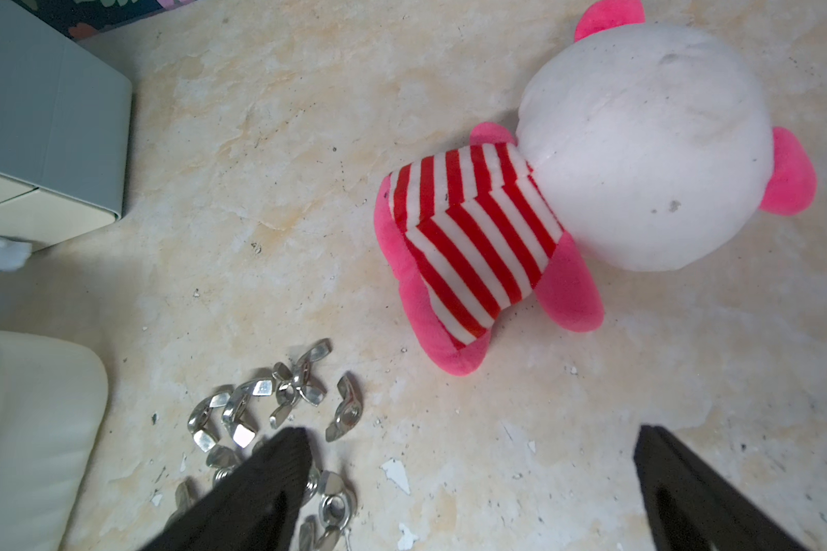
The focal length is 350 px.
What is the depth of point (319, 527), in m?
0.19
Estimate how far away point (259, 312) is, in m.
0.24
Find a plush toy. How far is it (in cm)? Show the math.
Location: (651, 157)
Edge pixels: (398, 279), (753, 75)
Apparent size = sqrt((753 - 398)^2 + (279 - 75)^2) = 409 px
Actual size: about 16.6 cm
Distance = focal length * actual size / apparent size = 350 * 16.6 / 409 = 14.2 cm
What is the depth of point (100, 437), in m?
0.24
